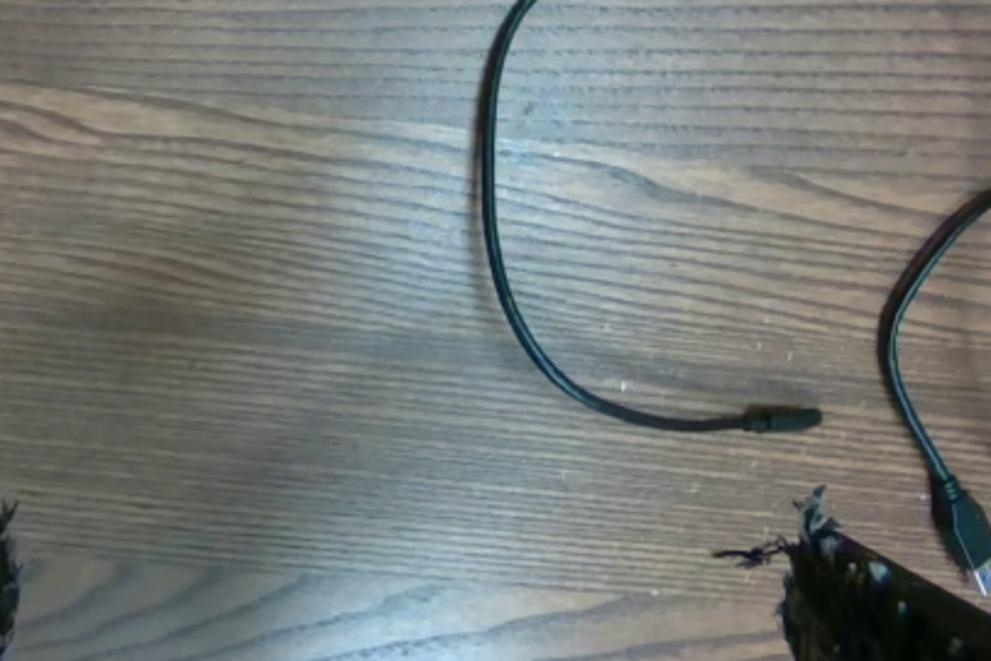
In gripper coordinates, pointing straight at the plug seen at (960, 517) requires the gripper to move down.
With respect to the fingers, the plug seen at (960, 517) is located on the right.
